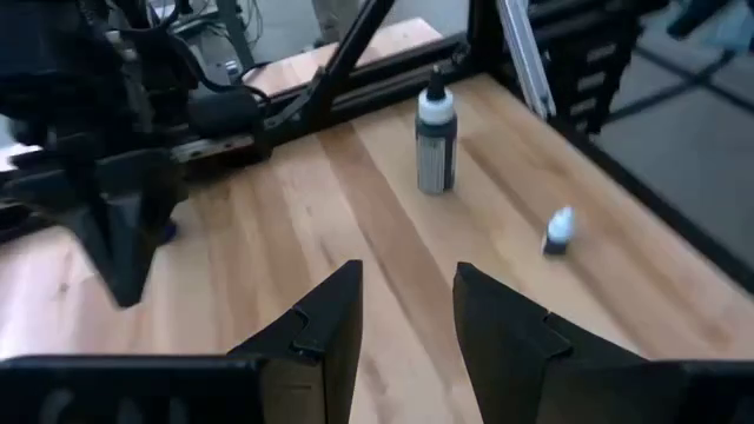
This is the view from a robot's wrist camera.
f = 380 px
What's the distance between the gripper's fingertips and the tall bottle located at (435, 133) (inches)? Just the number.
8.7

